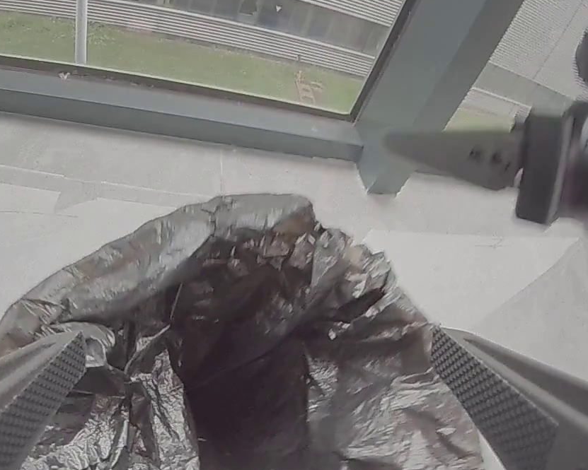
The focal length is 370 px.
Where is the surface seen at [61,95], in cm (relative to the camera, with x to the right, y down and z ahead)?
(-35.3, -20.0, 46.3)

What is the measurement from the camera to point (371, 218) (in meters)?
0.615

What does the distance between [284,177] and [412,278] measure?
0.259m

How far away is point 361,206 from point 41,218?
0.484m

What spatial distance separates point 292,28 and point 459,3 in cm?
26.4

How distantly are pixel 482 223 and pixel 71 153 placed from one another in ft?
2.514

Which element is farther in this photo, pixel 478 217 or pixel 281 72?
pixel 478 217

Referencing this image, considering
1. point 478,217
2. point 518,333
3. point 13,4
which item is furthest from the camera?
point 478,217

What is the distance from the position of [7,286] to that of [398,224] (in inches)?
22.72

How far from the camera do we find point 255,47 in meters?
0.554

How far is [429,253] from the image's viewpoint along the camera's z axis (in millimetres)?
623

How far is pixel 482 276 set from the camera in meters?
0.640

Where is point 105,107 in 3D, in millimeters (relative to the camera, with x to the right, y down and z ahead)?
(-287, -187, 492)

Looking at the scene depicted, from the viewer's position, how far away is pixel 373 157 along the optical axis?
637mm

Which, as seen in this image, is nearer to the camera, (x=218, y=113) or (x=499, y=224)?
(x=218, y=113)

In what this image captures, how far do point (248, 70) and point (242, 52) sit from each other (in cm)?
3.5

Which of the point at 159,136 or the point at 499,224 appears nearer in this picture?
the point at 159,136

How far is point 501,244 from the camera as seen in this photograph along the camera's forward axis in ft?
2.344

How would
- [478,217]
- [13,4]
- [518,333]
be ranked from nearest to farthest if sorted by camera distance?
[13,4] < [518,333] < [478,217]

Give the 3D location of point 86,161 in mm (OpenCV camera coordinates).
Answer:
(-295, -96, 469)

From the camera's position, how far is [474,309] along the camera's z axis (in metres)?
0.585

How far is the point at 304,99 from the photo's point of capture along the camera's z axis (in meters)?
0.651

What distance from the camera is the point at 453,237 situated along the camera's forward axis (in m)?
0.673
